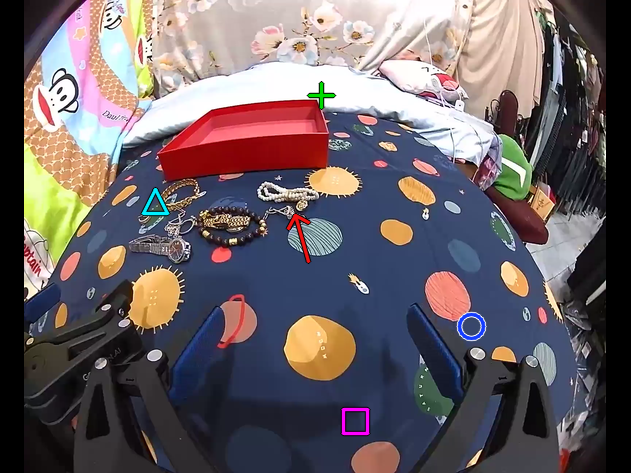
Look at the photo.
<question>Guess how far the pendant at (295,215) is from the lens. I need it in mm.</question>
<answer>~227 millimeters</answer>
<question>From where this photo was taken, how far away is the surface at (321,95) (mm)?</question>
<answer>~536 millimeters</answer>
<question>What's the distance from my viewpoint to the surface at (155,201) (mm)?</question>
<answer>~246 millimeters</answer>
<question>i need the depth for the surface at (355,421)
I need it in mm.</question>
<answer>~105 millimeters</answer>
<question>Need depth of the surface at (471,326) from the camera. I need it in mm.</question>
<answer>~144 millimeters</answer>
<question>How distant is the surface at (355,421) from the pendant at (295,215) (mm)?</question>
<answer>~190 millimeters</answer>
